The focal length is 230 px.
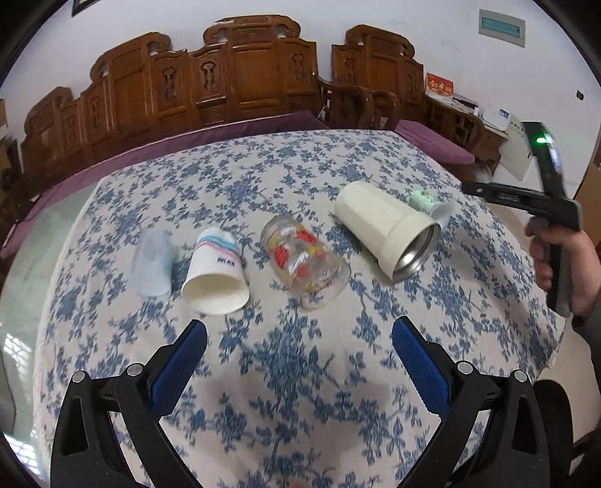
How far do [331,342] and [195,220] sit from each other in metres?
0.278

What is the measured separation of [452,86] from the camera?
1109 mm

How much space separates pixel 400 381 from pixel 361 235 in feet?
0.593

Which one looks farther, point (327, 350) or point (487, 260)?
point (487, 260)

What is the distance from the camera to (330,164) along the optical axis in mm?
483

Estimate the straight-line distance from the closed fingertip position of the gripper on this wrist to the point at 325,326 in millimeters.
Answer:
124

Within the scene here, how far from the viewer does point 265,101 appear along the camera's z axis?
103.5 cm

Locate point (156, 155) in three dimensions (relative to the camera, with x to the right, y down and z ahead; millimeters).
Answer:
(-640, -440, 808)

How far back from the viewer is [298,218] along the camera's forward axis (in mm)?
359

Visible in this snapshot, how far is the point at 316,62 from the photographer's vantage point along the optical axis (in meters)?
0.966

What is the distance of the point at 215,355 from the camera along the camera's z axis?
21.5 centimetres

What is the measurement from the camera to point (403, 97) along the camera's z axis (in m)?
1.166

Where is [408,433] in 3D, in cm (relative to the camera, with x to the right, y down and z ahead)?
(10.7, 17.8, 16.0)

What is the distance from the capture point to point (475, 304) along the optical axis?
25.7 centimetres

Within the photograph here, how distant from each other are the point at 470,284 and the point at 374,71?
1423 mm

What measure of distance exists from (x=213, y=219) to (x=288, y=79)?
1.109 metres

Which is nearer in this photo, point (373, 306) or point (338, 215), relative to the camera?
point (373, 306)

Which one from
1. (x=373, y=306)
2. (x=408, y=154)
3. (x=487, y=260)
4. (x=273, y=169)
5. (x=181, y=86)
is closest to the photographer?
(x=373, y=306)

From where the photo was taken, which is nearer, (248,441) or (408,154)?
(248,441)

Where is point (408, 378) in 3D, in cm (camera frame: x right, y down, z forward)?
(11.4, 13.1, 20.0)

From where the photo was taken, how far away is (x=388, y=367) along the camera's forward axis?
0.690ft

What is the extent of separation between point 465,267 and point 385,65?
4.757ft

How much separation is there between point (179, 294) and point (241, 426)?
6.85 inches

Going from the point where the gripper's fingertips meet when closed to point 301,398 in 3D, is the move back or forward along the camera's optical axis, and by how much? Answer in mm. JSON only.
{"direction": "forward", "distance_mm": 60}

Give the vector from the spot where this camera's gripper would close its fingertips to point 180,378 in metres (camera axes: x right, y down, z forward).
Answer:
(-0.051, 0.018, -0.052)

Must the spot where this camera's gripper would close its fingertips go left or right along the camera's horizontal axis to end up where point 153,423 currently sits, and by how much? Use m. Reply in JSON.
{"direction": "left", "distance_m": 0.042}

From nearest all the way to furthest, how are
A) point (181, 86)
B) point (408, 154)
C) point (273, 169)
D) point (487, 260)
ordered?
1. point (487, 260)
2. point (273, 169)
3. point (408, 154)
4. point (181, 86)
